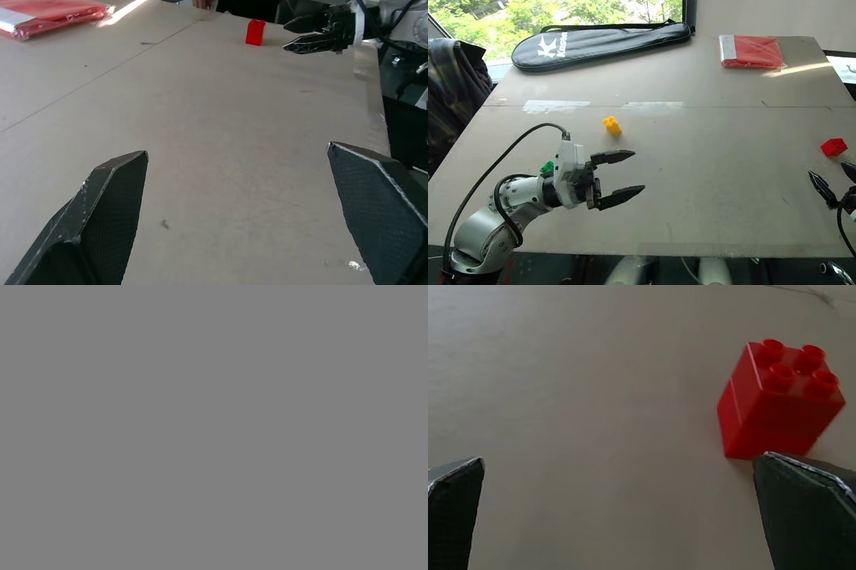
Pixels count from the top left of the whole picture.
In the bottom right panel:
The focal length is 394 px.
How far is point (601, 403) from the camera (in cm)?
18.0
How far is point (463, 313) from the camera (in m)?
0.22
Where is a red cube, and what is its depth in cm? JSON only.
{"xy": [779, 398], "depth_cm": 14.3}
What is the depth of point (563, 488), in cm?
14.3
